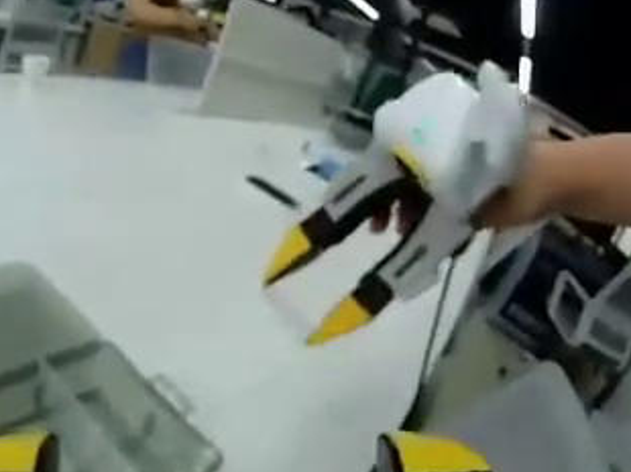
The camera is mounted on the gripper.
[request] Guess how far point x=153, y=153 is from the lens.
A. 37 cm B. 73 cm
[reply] B
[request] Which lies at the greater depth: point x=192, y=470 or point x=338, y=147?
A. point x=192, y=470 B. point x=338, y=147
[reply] B
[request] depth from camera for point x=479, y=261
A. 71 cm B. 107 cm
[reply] B
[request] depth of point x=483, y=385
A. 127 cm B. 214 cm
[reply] B
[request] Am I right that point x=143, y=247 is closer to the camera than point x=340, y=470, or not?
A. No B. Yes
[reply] A
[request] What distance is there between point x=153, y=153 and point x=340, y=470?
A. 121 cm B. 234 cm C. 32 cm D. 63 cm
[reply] D
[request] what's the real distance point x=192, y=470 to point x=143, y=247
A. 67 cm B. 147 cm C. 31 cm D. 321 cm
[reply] C
